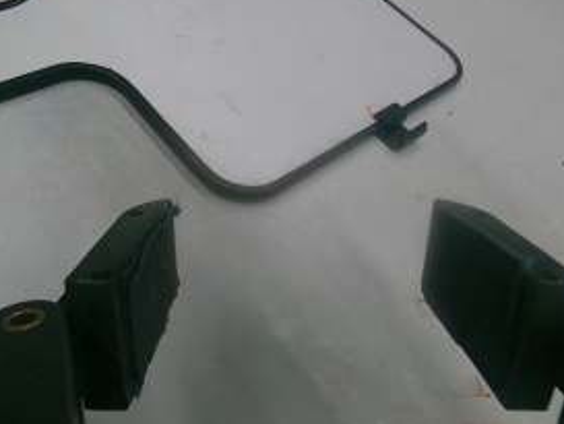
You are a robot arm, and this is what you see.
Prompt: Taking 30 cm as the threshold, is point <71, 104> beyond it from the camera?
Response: no

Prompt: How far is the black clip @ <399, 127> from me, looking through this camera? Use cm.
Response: Estimated at 19.1 cm.

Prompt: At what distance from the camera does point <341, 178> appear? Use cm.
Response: It's 17.2 cm away.

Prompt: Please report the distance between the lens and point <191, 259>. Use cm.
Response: The depth is 13.6 cm.

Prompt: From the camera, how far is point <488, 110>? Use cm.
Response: Its depth is about 22.4 cm.

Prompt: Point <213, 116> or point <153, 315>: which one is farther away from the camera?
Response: Point <213, 116> is farther.

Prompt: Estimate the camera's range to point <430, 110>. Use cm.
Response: Around 21.0 cm.

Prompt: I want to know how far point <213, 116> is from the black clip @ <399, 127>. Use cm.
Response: I'd say 7.9 cm.

